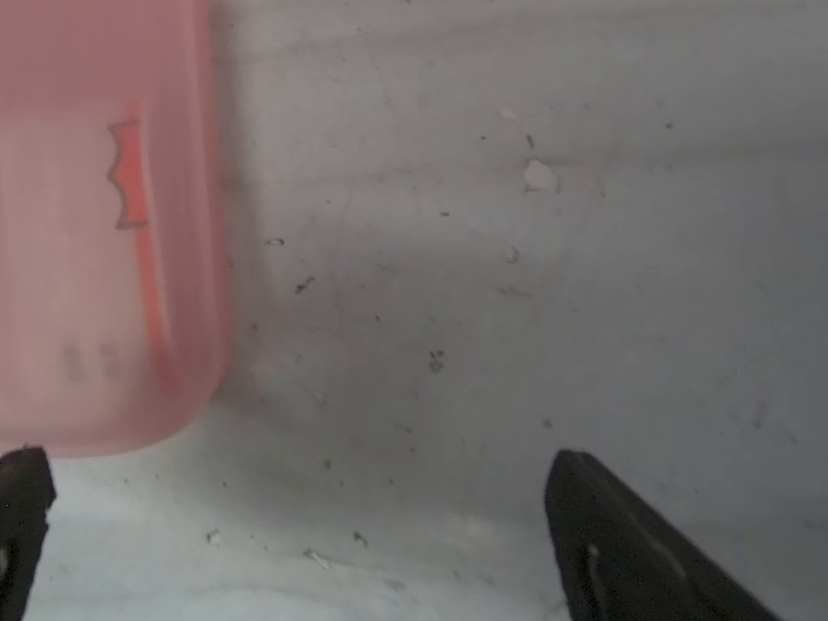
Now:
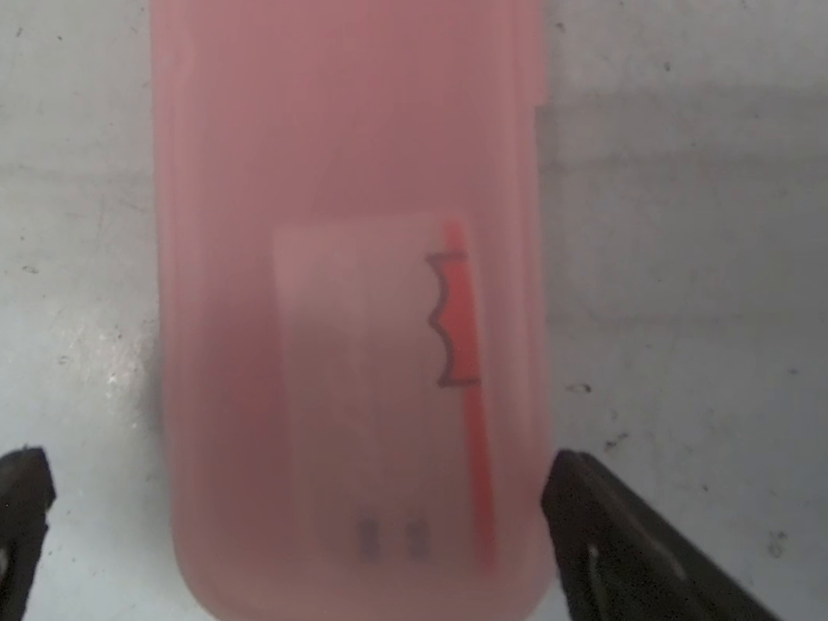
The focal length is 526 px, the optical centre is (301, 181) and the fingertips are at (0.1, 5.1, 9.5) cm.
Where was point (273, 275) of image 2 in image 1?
out of view
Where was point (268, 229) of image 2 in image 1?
out of view
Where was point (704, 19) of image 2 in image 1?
out of view
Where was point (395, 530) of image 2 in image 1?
[91, 351]
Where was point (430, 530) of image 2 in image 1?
[116, 348]
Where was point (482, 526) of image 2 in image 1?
[155, 342]
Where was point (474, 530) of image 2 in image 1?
[149, 345]
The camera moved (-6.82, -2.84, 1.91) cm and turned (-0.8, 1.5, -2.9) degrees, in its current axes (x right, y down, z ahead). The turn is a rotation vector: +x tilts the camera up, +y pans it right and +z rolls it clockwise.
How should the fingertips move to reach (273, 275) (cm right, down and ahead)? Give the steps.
In image 1: out of view, so can't triangulate
Depth by eye ≈ 10.6 cm
Right of the camera = (x - centre x) × depth / focal length = (273 - 301) × 10.6 / 526 = -0.6 cm
Down from the camera = (y - centre y) × depth / focal length = (275 - 181) × 10.6 / 526 = 1.9 cm
From the fingertips = (right, down, depth) - fingertips = (-0.6, 1.9, 10.6) - (0.1, 5.1, 9.5) = (-0.7, -3.2, 1.1) cm
Is that point where the fingertips would close? no
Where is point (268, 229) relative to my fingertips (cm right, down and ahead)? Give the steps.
In image 1: out of view, so can't triangulate
Depth by eye ≈ 10.6 cm
Right of the camera = (x - centre x) × depth / focal length = (268 - 301) × 10.6 / 526 = -0.7 cm
Down from the camera = (y - centre y) × depth / focal length = (229 - 181) × 10.6 / 526 = 1.0 cm
From the fingertips = (right, down, depth) - fingertips = (-0.7, 1.0, 10.6) - (0.1, 5.1, 9.5) = (-0.8, -4.1, 1.1) cm
Is that point where the fingertips would close? no
